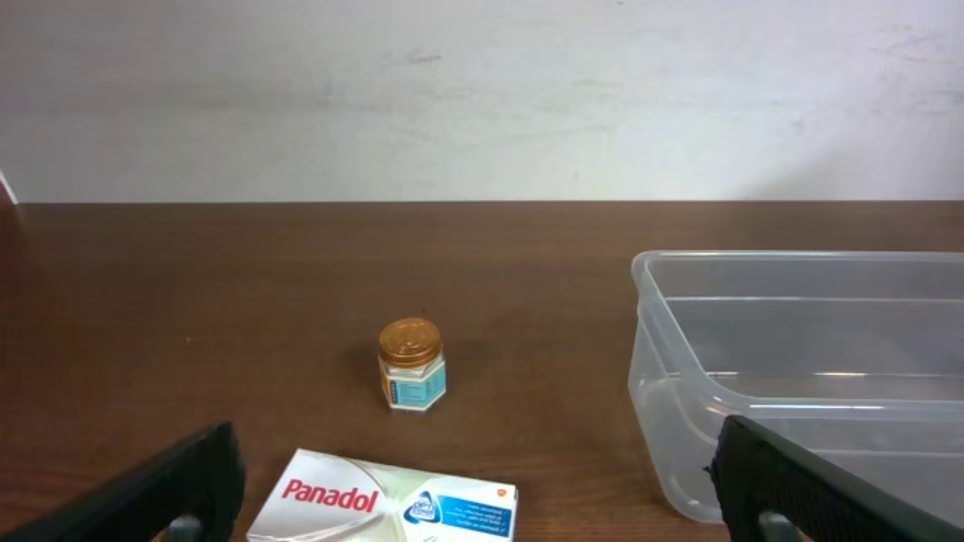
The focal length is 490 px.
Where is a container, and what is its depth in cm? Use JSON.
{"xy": [805, 341], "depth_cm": 35.4}
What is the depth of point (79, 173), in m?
0.60
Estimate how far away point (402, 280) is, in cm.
46.4
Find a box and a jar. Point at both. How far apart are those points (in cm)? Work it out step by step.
Box: pixel (342, 499), depth ≈ 23.8 cm
Jar: pixel (410, 339), depth ≈ 30.9 cm
Offset in the image plane ≈ 7.2 cm
Depth offset = 30.9 − 23.8 = 7.1 cm
Straight-line distance = √(offset in the image plane² + depth offset²) = √(7.2² + 7.1²) = 10.1 cm
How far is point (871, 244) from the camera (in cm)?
53.7
